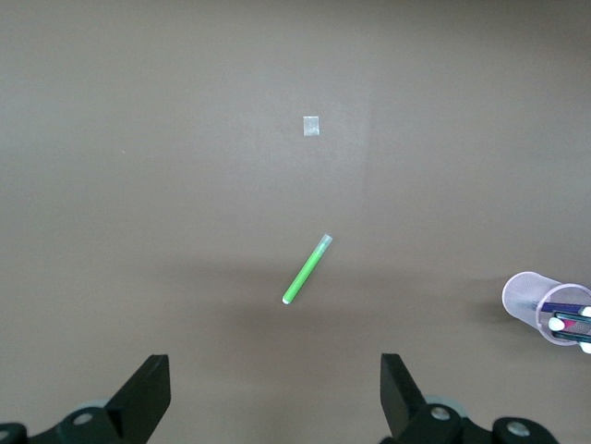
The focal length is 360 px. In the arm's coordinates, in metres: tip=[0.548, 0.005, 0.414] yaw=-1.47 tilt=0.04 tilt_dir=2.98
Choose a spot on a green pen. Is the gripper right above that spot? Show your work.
Green pen: pixel (306, 269)
Spot straight below the gripper: (294, 231)
Error right in the picture ≈ 0.017 m
Error up in the picture ≈ -0.061 m
Picture right, in the arm's axes = (cos(yaw), sin(yaw)) = (cos(-1.47), sin(-1.47)) = (0.101, -0.995)
Picture up, in the arm's axes = (-sin(yaw), cos(yaw)) = (0.995, 0.101)
Move = error right × picture right + error up × picture up = 0.017 × (0.101, -0.995) + (-0.061) × (0.995, 0.101) = (-0.059, -0.023) m
New position = tip + move = (0.548, 0.005) + (-0.059, -0.023) = (0.489, -0.018) m
Length of the move = √((-0.059)² + (-0.023)²) = 0.063 m
Lined up (within 0.02 m)? 0.063 ≥ 0.02, so no
